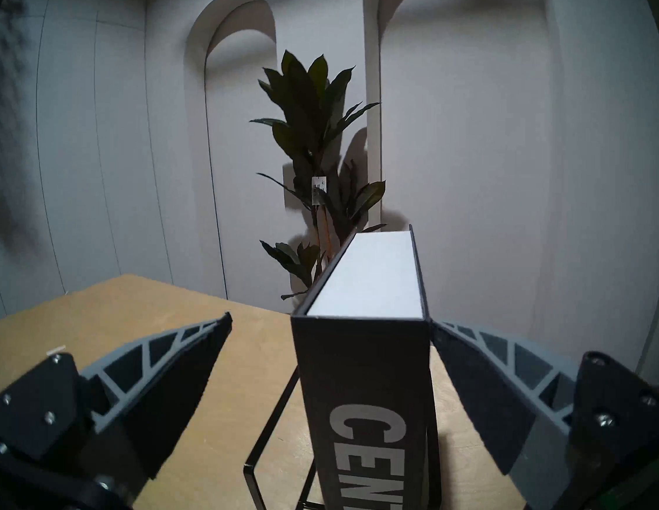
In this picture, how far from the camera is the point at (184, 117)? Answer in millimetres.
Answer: ~1784mm
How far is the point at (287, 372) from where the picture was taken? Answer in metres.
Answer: ~0.443m
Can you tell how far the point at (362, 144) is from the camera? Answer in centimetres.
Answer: ~127.9cm
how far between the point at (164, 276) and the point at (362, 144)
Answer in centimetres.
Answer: ~192.2cm
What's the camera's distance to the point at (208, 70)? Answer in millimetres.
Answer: ~1825mm
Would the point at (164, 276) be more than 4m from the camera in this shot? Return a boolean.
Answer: false
